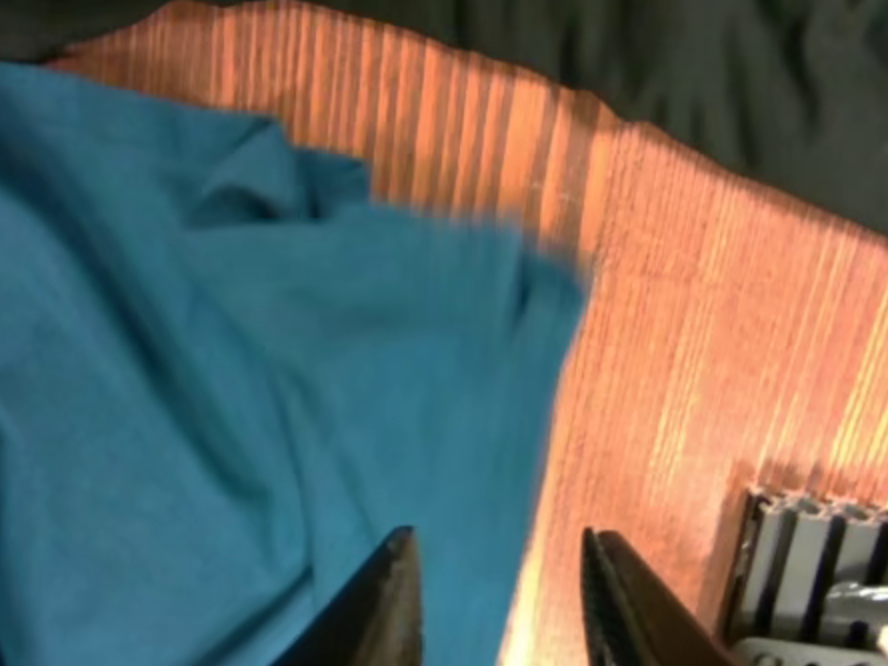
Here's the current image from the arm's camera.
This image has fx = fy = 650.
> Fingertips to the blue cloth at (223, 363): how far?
205 mm
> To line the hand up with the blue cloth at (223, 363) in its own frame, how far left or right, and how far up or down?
left 120 mm / down 53 mm
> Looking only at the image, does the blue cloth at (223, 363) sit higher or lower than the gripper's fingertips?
higher
